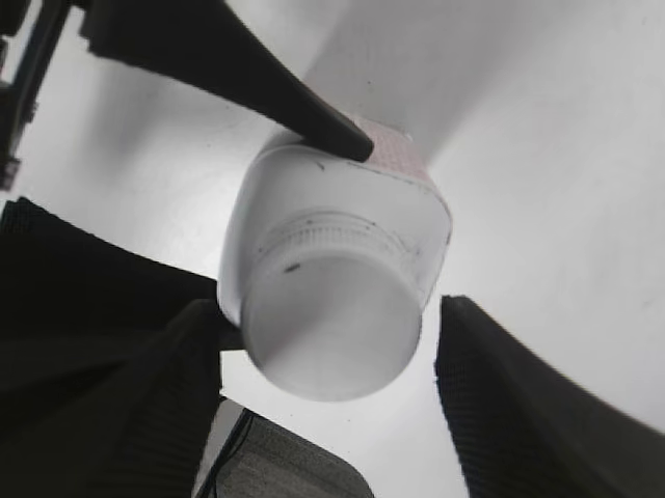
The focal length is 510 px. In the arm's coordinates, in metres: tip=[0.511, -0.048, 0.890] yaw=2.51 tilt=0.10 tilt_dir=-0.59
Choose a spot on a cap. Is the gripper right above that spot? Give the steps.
Cap: pixel (330, 323)
Going straight down, the gripper lands at: (330, 337)
Error right in the image ≈ 0.001 m
Error up in the image ≈ 0.013 m
Image right, in the arm's axes = (cos(yaw), sin(yaw)) = (cos(2.51), sin(2.51)) = (-0.807, 0.590)
Image up, in the arm's axes = (-sin(yaw), cos(yaw)) = (-0.590, -0.807)
Move = error right · image right + error up · image up = 0.001 · (-0.807, 0.590) + 0.013 · (-0.590, -0.807) = (-0.008, -0.010) m
Target = tip + move = (0.511, -0.048) + (-0.008, -0.010) = (0.503, -0.058) m
Distance to move = √((-0.008)² + (-0.010)²) = 0.013 m
Lined up (within 0.02 m)? 0.013 < 0.02, so yes
